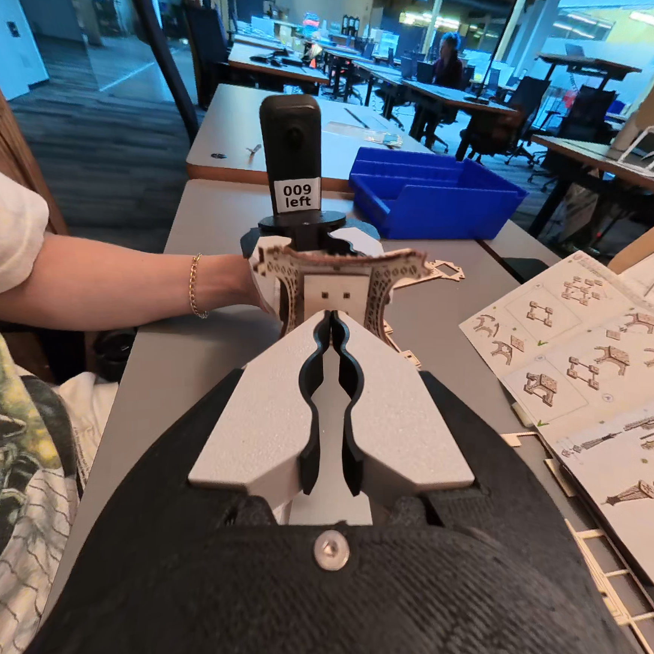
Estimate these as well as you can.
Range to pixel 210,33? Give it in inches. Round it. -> Around 105 inches.
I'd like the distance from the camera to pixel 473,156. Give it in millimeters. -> It's 3677 millimeters away.
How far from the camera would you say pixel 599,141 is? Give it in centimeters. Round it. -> I'd estimate 352 centimeters.
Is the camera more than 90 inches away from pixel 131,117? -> yes
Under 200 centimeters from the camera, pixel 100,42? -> no
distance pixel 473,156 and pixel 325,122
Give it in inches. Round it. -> That's roughly 130 inches.
